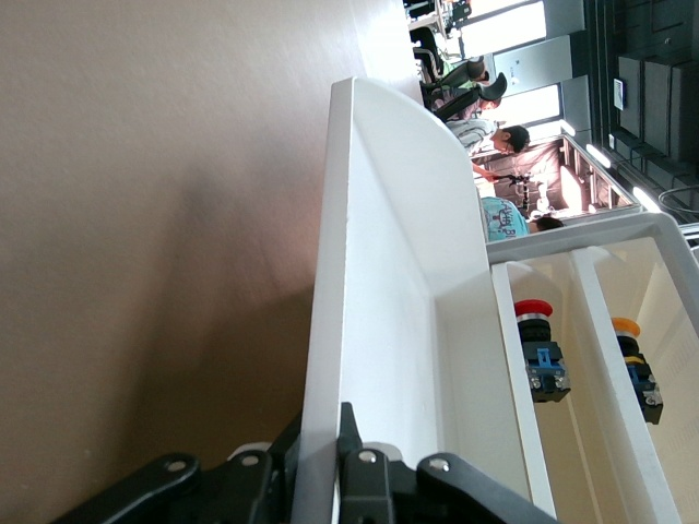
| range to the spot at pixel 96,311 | 16.7 centimeters |
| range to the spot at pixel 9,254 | 14.0 centimeters |
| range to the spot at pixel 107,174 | 18.3 centimeters |
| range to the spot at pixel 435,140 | 27.6 centimeters |
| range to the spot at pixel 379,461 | 11.5 centimeters |
